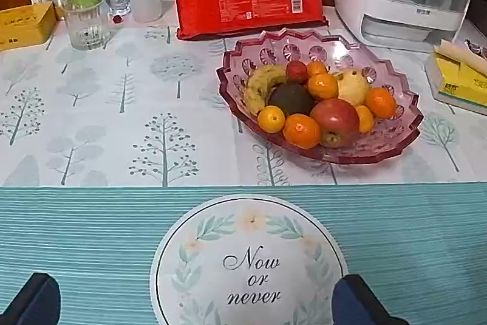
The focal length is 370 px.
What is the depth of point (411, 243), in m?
0.380
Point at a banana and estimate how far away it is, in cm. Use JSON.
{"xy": [266, 77], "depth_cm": 47.2}
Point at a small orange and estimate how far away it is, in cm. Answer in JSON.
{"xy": [303, 132], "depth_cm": 41.4}
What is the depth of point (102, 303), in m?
0.352
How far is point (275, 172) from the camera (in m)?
0.450
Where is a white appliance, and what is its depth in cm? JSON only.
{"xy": [394, 5], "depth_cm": 54.2}
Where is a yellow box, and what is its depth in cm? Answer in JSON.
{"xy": [13, 28], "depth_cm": 63.2}
